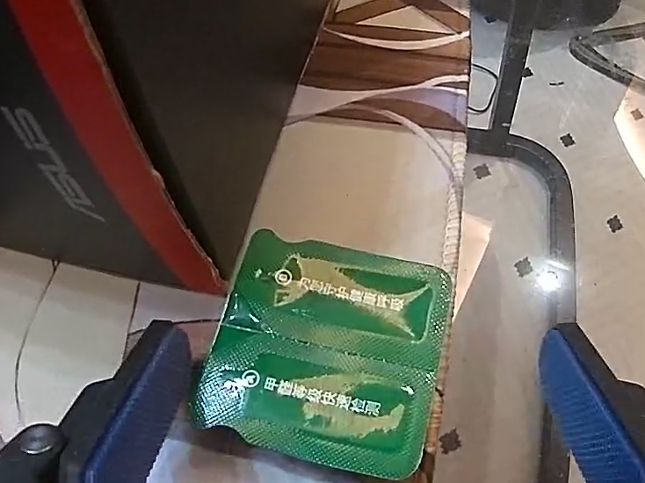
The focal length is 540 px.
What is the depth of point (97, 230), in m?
0.114
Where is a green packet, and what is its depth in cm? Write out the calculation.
Pixel: (321, 368)
Endpoints: (218, 330), (435, 379)
Span in the image = sqrt((435 - 218)**2 + (379 - 330)**2) = 222 px
Actual span ~ 4.9 cm
Depth = focal length * actual span / span in the image = 540 * 4.9 / 222 = 11.9 cm
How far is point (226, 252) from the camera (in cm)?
13.2
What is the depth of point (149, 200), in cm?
9.8
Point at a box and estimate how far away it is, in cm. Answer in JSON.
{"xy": [62, 75], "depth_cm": 7.2}
